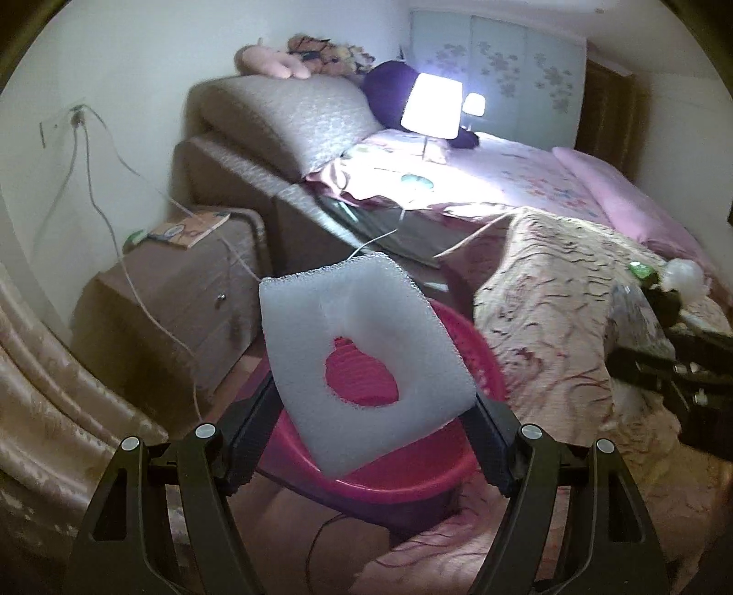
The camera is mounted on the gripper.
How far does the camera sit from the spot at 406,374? Approx. 3.7 inches.
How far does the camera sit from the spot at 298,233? Approx. 31.8 inches.
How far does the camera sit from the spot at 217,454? Approx. 2.6 inches.
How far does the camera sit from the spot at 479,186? Approx. 33.2 inches.
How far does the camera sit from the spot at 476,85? Approx. 96.1 inches.
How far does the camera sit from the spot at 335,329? Approx. 4.0 inches.
